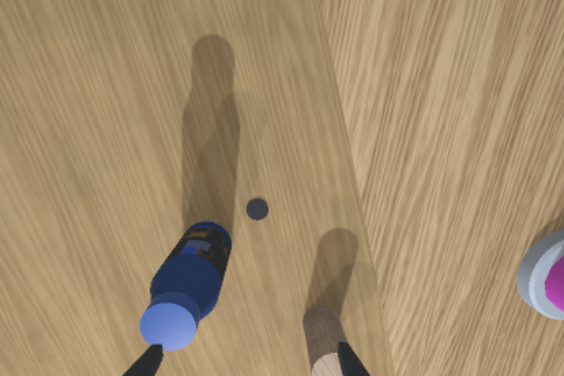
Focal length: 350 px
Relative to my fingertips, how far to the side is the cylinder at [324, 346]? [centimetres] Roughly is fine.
Something like 4 centimetres to the right.
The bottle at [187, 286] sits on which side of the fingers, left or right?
Looks like left.
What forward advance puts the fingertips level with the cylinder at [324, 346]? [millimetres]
Around 135 millimetres forward.
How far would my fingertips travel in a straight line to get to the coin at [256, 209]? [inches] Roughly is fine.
Roughly 8 inches.
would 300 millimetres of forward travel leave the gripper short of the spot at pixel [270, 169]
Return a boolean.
False
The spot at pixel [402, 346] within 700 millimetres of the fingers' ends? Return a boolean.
True
